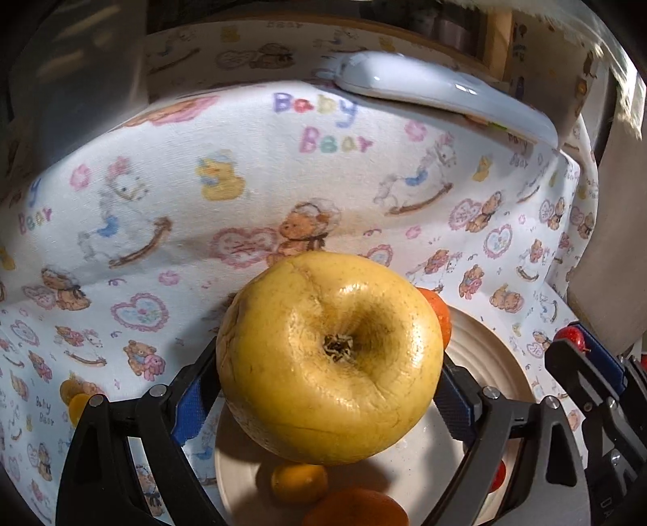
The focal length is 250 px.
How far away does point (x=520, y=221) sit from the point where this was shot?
That's 16.3 centimetres.
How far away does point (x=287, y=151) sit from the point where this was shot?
That's 7.8 centimetres.
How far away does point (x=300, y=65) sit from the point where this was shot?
That's 12.0 centimetres.
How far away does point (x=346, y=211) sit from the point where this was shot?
That's 10.6 centimetres.
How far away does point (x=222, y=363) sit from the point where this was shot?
That's 7.3 centimetres.
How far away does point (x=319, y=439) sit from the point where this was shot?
That's 5.9 centimetres.
